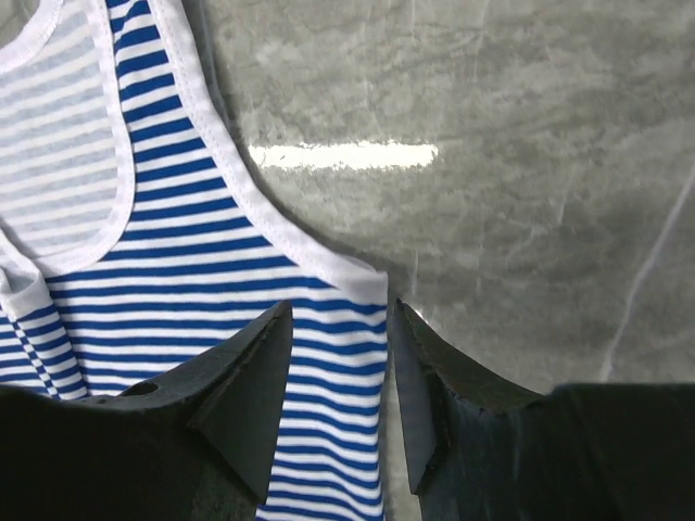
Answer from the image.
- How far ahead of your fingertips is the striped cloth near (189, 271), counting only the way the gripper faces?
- 4.6 centimetres
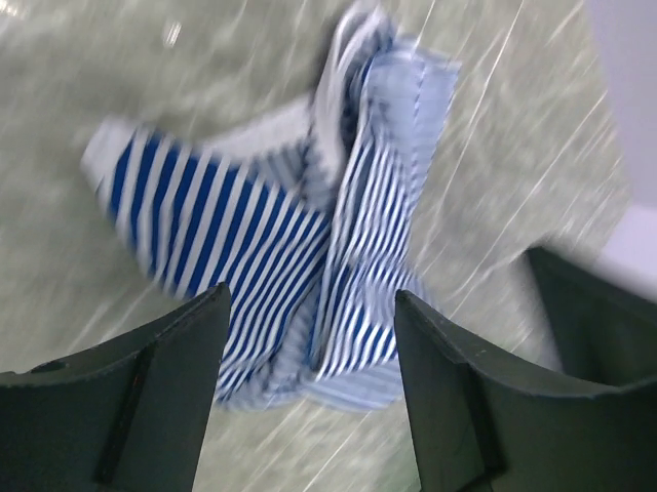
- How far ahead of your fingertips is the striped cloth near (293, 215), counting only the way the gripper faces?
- 7.8 centimetres
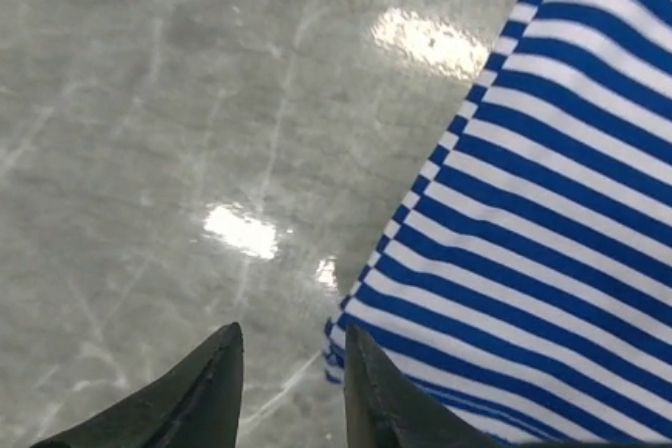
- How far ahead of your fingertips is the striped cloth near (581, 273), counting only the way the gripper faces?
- 2.9 centimetres
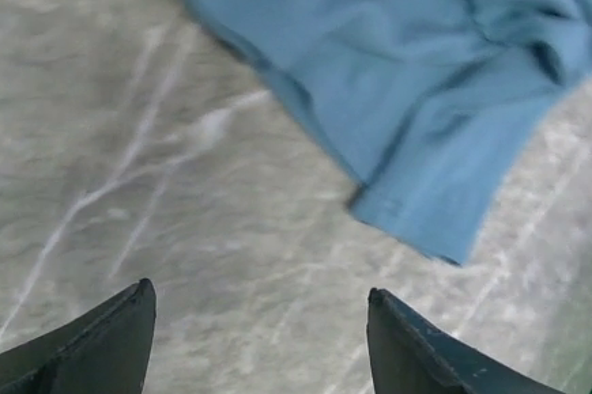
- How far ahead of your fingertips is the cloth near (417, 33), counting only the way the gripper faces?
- 16.1 centimetres
